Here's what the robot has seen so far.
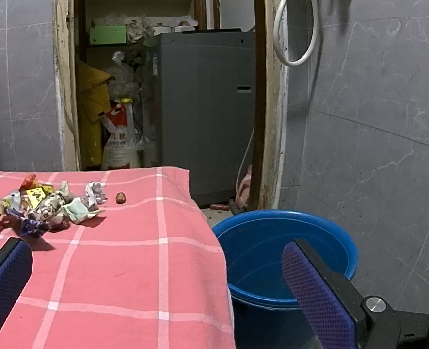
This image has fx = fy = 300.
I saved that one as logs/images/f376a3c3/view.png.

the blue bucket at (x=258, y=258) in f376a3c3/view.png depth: 2.0 feet
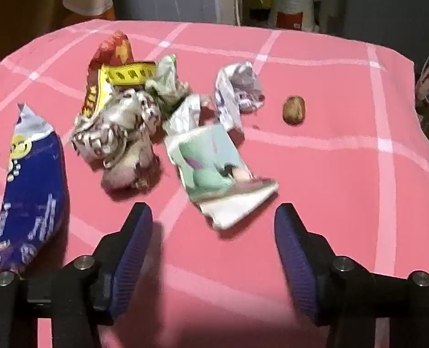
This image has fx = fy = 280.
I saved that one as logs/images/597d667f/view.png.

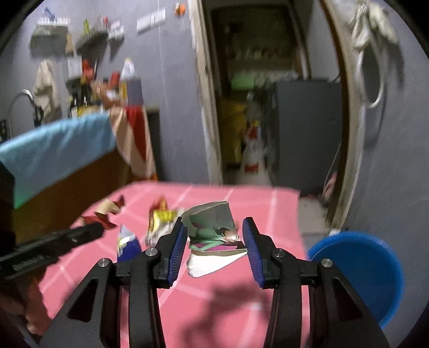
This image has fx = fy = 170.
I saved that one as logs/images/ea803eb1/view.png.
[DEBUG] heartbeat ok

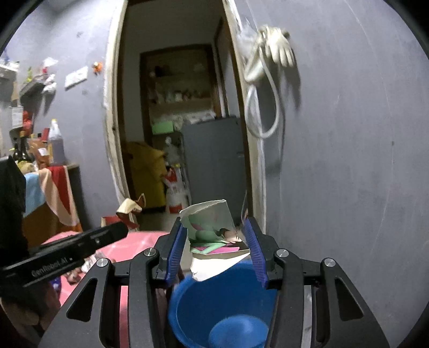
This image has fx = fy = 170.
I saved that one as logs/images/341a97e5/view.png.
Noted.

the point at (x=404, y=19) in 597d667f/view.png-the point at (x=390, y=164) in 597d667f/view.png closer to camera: the point at (x=390, y=164) in 597d667f/view.png
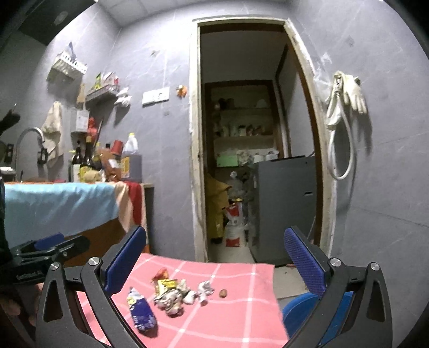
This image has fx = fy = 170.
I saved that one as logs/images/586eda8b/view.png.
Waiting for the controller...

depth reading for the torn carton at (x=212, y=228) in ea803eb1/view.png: 0.4 feet
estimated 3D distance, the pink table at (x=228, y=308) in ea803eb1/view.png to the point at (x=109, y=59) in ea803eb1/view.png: 3.7 feet
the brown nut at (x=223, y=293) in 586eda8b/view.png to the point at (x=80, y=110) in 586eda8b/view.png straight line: 3.8 feet
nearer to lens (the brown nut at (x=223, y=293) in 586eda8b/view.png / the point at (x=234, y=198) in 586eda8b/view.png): the brown nut at (x=223, y=293) in 586eda8b/view.png
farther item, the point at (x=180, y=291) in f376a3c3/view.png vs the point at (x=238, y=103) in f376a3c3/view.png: the point at (x=238, y=103) in f376a3c3/view.png
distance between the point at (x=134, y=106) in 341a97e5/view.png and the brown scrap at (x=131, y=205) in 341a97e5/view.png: 6.6 feet
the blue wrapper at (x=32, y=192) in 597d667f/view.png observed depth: 0.5 feet
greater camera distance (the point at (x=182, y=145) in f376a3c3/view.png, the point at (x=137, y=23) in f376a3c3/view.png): the point at (x=137, y=23) in f376a3c3/view.png
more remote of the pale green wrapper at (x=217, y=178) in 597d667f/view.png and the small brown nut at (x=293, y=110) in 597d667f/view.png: the small brown nut
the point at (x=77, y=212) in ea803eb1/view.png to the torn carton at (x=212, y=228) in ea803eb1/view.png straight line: 1.3 feet
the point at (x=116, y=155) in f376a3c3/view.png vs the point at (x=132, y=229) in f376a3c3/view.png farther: the point at (x=116, y=155) in f376a3c3/view.png
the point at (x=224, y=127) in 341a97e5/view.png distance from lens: 3.7 feet
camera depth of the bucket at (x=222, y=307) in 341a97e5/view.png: 1.3 feet
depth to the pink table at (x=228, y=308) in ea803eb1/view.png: 0.5 feet
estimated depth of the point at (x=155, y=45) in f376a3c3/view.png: 4.1 feet
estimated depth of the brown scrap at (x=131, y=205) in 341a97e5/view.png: 0.5 feet
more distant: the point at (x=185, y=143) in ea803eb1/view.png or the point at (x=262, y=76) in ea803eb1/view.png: the point at (x=262, y=76) in ea803eb1/view.png
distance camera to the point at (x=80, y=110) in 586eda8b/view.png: 2.3 feet
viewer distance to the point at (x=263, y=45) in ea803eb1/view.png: 4.5 feet
